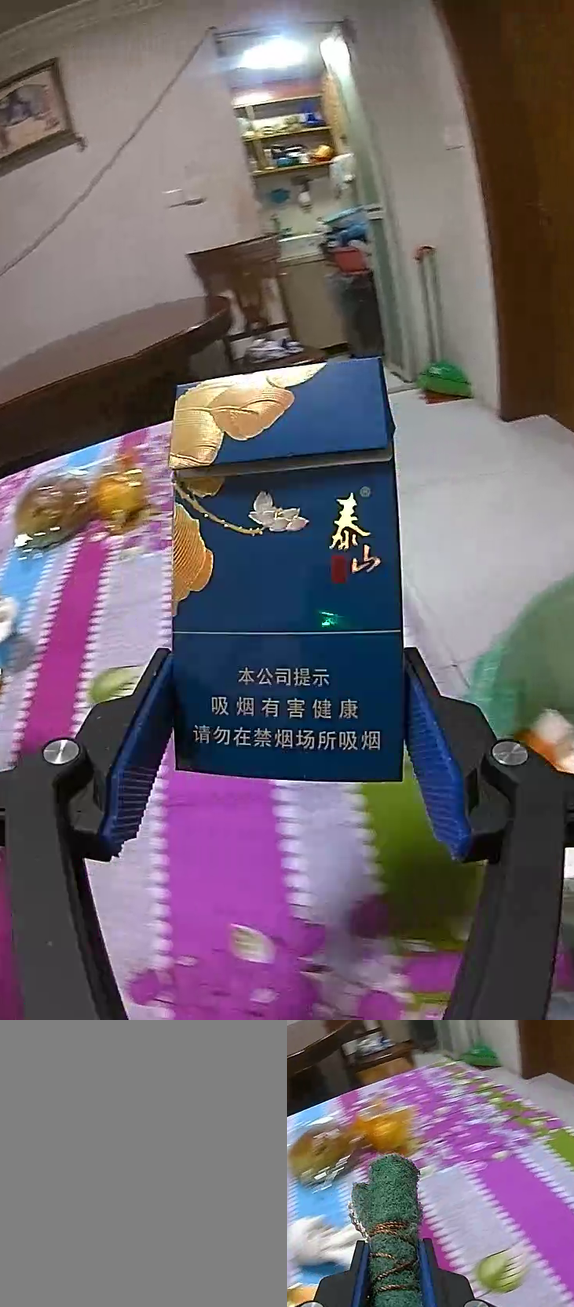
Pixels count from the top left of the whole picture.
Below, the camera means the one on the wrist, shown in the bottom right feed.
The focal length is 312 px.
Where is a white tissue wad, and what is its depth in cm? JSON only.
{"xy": [317, 1242], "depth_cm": 26.0}
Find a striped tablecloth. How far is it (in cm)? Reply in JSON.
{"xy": [519, 1196], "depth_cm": 28.2}
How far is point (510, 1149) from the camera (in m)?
0.339
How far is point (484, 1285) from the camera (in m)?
0.222
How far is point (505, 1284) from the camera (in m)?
0.218
